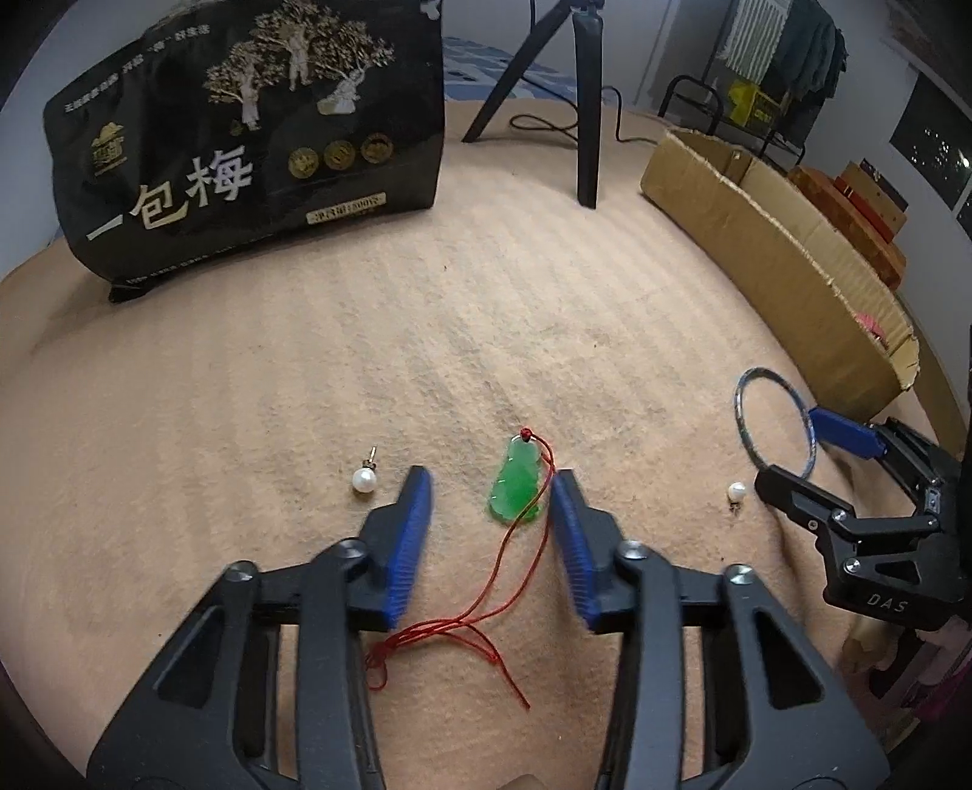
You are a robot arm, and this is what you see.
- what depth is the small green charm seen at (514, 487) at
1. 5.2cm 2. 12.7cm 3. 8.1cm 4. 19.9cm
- 2
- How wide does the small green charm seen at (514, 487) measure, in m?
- 0.015m
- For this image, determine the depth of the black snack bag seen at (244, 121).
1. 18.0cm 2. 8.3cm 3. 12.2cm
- 3
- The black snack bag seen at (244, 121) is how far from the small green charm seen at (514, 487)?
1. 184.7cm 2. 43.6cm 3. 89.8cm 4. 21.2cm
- 4
